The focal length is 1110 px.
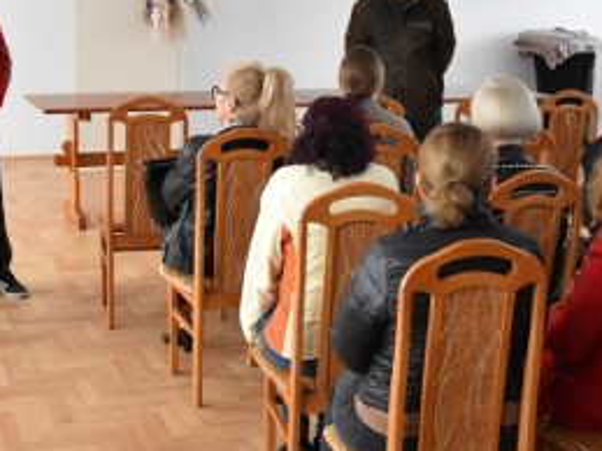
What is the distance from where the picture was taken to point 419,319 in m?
2.33

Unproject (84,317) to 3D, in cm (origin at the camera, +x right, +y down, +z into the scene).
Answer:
(-90, 38, 470)

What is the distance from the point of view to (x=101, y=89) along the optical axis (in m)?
8.51

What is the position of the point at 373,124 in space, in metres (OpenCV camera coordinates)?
(0.27, -0.38, 4.17)

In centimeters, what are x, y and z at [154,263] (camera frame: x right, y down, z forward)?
(-72, 19, 552)

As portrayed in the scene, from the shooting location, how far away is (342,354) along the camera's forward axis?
8.02ft

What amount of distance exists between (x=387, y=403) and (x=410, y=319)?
0.98 ft

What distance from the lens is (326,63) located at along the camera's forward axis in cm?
928

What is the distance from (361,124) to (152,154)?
1617 mm

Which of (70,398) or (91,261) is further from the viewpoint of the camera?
(91,261)

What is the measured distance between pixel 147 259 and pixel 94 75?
10.6 ft

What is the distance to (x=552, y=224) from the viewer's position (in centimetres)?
301

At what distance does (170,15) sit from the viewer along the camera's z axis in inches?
325

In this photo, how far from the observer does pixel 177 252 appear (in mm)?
3819

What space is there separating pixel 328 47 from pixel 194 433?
20.0 feet

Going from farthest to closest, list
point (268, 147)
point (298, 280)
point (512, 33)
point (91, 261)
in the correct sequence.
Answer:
point (512, 33)
point (91, 261)
point (268, 147)
point (298, 280)

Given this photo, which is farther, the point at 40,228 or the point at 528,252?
the point at 40,228

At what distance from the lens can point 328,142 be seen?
9.67 ft

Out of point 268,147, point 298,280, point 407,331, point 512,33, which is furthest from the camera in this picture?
point 512,33

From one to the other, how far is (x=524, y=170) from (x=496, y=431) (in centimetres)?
106

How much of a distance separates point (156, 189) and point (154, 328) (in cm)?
78

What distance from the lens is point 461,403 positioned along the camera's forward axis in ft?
7.55
